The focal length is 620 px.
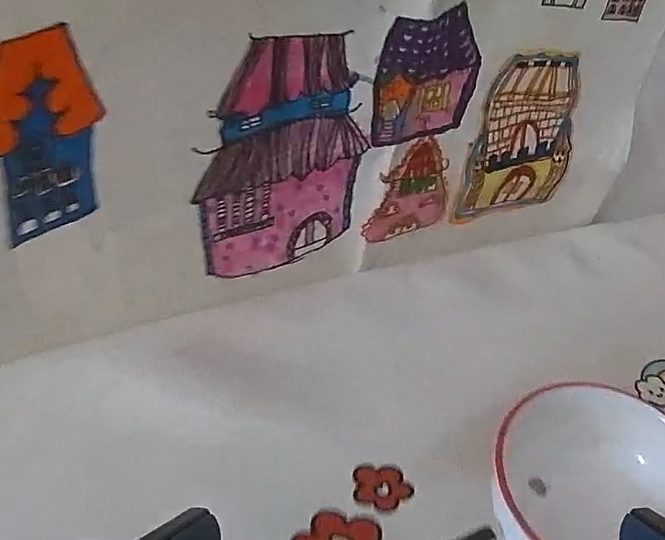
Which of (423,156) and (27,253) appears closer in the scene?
(27,253)

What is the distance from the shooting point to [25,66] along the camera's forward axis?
7.22 inches

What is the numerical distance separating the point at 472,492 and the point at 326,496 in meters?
0.055

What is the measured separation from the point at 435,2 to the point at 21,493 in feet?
0.822

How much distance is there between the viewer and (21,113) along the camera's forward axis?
0.630 ft

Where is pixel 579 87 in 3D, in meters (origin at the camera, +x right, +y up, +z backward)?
(0.137, 0.109, -0.327)

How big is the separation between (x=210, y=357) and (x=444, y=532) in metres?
0.119

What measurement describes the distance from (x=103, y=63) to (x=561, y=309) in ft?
0.824

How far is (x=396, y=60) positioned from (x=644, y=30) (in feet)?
0.595

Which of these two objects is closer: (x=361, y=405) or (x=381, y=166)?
(x=361, y=405)

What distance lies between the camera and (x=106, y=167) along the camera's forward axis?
222 millimetres

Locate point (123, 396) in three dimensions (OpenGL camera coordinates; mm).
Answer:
(-83, -47, -231)

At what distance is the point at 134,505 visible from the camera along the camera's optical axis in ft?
0.633

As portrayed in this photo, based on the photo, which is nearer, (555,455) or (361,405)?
(555,455)

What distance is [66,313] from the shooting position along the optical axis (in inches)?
9.57

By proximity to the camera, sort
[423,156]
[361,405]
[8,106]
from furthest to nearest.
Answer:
[423,156] → [361,405] → [8,106]

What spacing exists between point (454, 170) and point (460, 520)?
0.586ft

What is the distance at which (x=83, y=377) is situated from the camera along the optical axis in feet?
0.772

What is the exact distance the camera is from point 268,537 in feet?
0.624

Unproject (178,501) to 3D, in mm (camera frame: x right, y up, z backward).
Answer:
(-54, -77, -197)

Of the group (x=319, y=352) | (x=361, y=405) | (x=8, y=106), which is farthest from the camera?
(x=319, y=352)

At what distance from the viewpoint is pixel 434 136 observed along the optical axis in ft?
0.970

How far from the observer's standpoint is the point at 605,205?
15.72 inches
